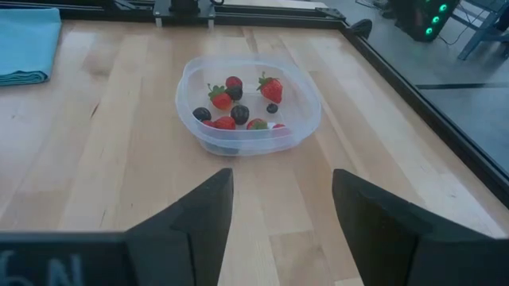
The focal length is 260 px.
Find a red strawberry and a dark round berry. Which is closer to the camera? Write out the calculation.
Red strawberry: pixel (271, 87), depth ~ 36.9 cm
Dark round berry: pixel (202, 112), depth ~ 32.1 cm
Depths: 32.1 < 36.9
Closer: dark round berry
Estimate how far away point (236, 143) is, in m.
0.27
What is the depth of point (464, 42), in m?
2.69
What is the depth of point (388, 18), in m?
3.15
